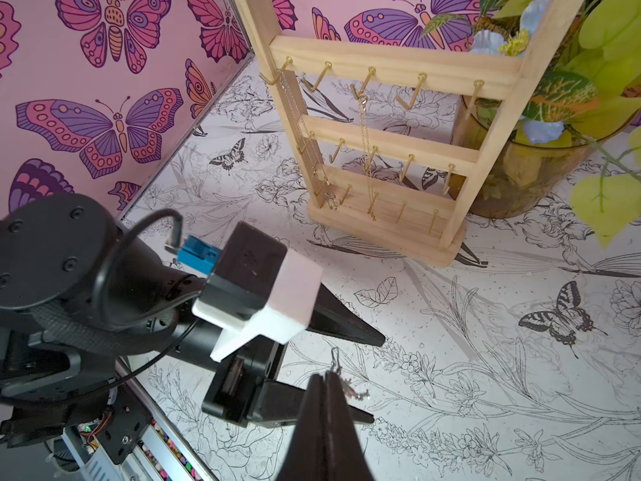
Quick one: depth of the spot at pixel (403, 354)?
A: 1205 mm
B: 2165 mm
C: 373 mm
D: 670 mm
Answer: C: 373 mm
Report the depth value at the spot at pixel (136, 414).
A: 621 mm
B: 421 mm
C: 286 mm
Answer: B: 421 mm
The spot at pixel (341, 320) is it farther from camera than the spot at pixel (68, 171)?
A: Yes
B: No
Answer: B: No
Out of the spot at pixel (474, 355) and the spot at pixel (207, 116), which one is the farther away?
A: the spot at pixel (474, 355)
B: the spot at pixel (207, 116)
Answer: B: the spot at pixel (207, 116)
Tell me how far into the scene the spot at pixel (160, 398) sits, measured from the camera.
A: 892 mm
B: 3822 mm
C: 431 mm
D: 1847 mm
Answer: C: 431 mm
